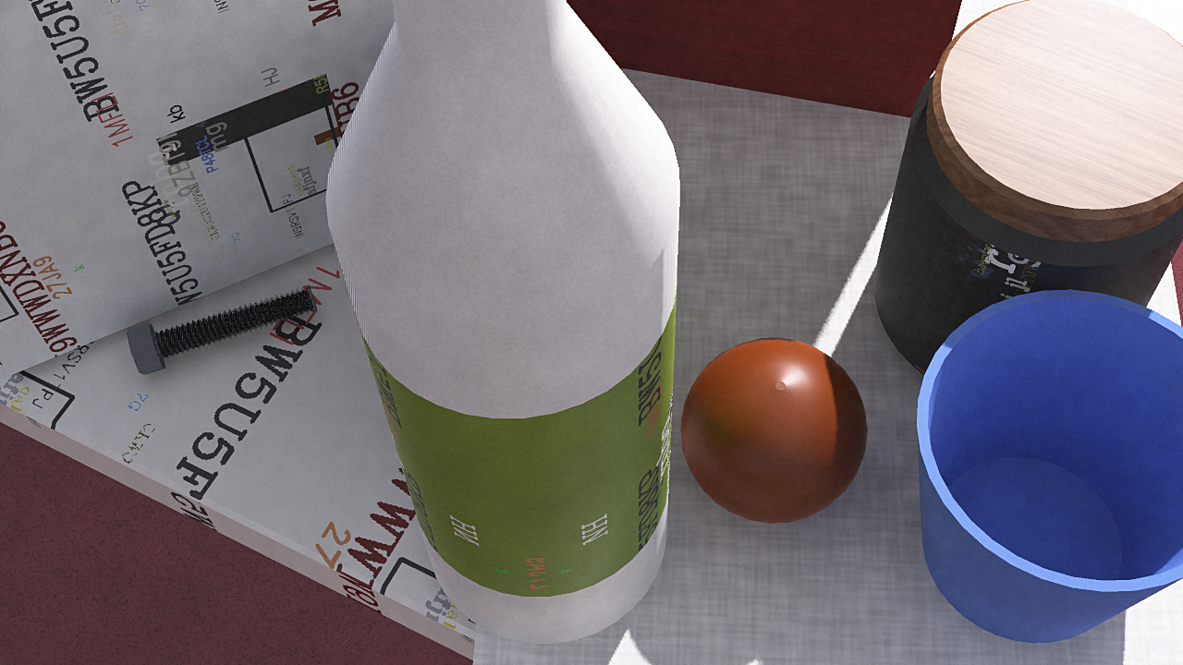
Q: what's the real distance the ball @ [774, 430] to the cup @ [1053, 463]
I need it in mm.
A: 106
Q: What's the distance between the surface at [1086, 368] and the surface at [754, 459] in mm?
A: 103
Q: The surface at [696, 332]: more than 900 mm from the lens or not?
A: nope
Q: Am I right that the cup @ [1053, 463] is closer to the camera than the jar @ [1034, 169], or not?
A: nope
